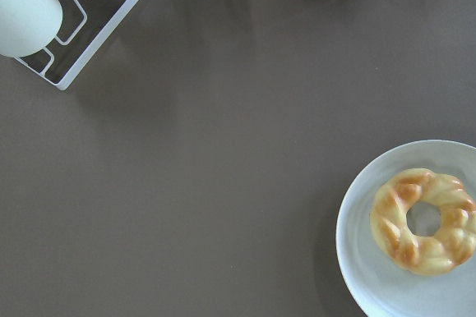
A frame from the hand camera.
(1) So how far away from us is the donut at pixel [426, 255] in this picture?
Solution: 35.4 cm
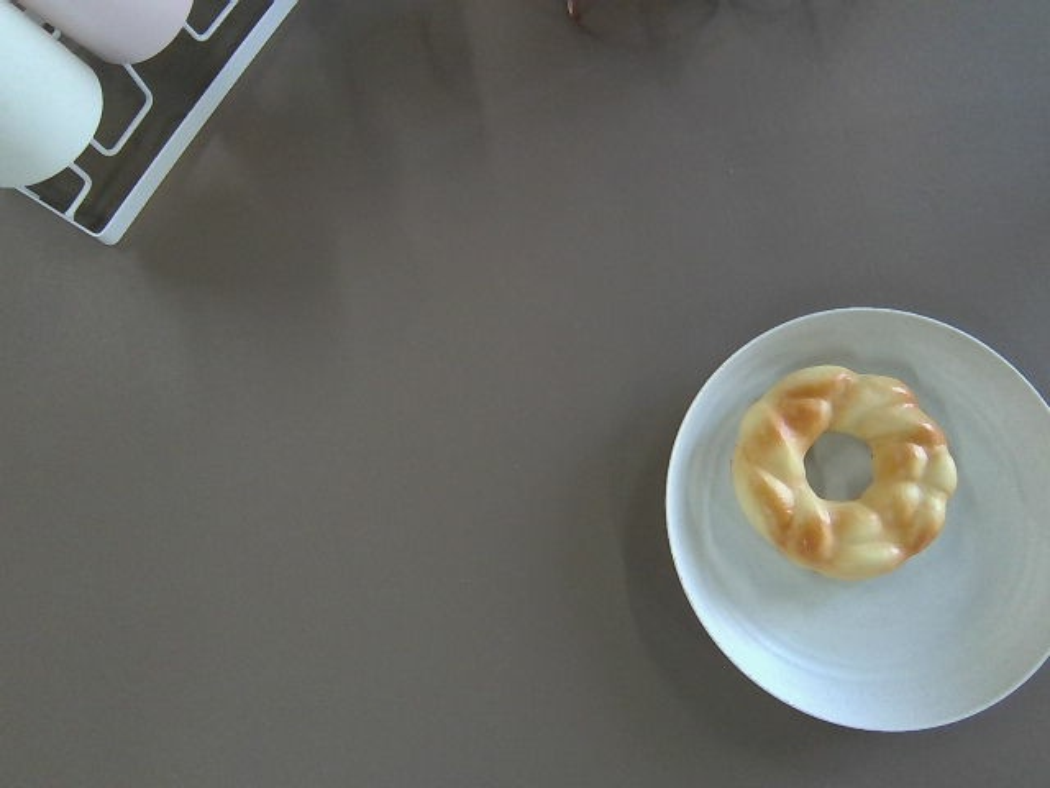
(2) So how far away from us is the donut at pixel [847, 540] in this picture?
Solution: 35.5 cm
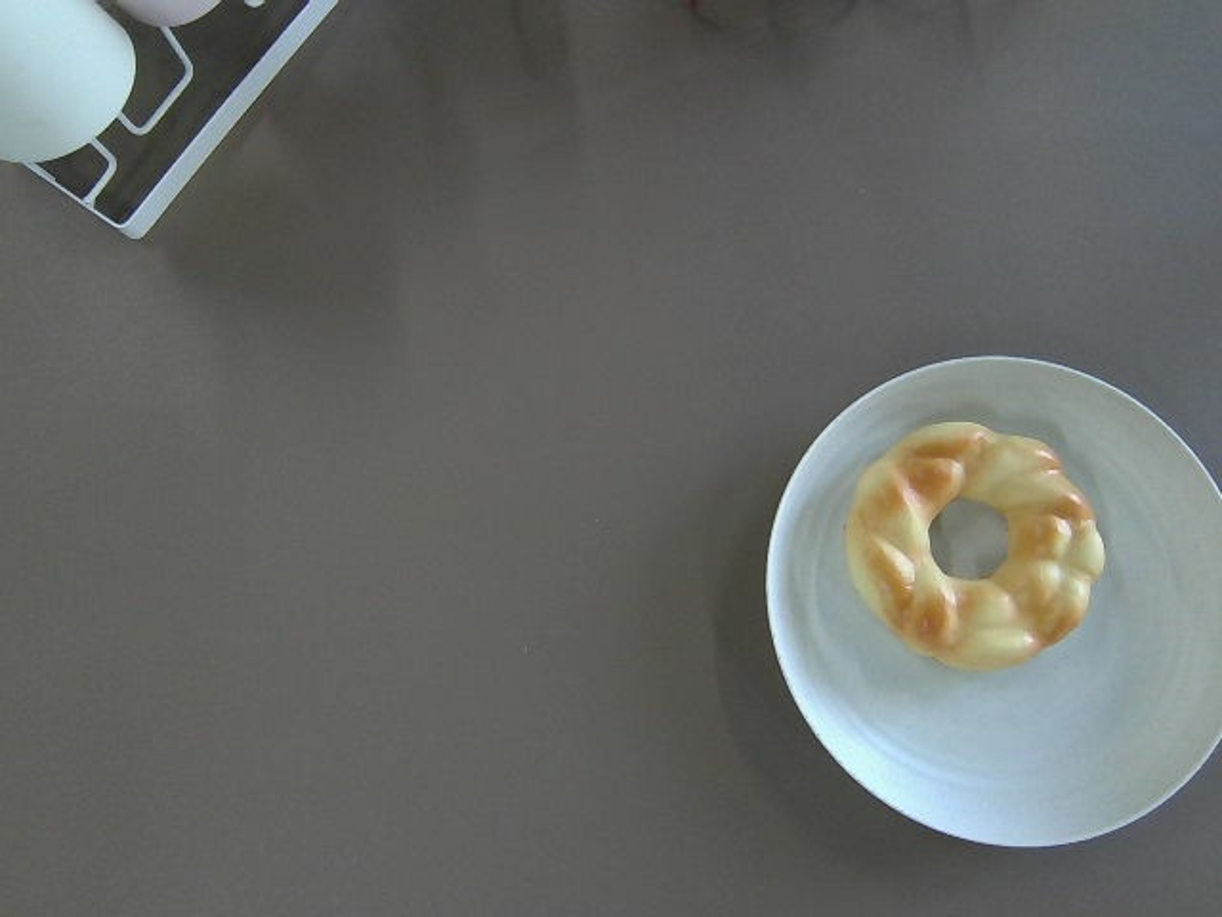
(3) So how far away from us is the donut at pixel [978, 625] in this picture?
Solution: 35.6 cm
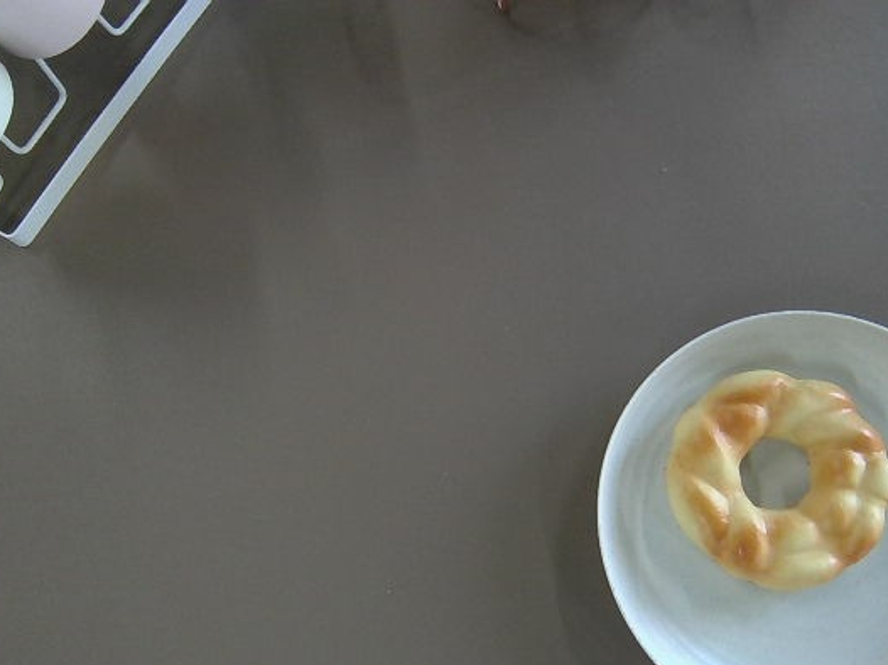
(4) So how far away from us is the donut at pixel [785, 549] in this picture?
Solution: 35.5 cm
